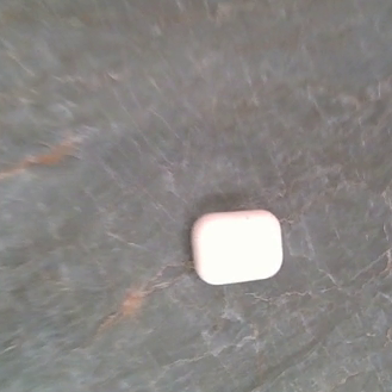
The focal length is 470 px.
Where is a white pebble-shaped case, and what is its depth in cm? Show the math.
Location: (236, 246)
Edge pixels: (192, 250), (283, 243)
Size in the image = √((283 − 192)² + (250 − 243)²) = 91 px
Real size ≈ 5.9 cm
Depth = focal length × real size ÷ size in the image = 470 × 5.9 ÷ 91 = 30.5 cm
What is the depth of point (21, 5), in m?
0.283
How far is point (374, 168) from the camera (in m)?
0.355
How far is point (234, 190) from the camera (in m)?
0.315
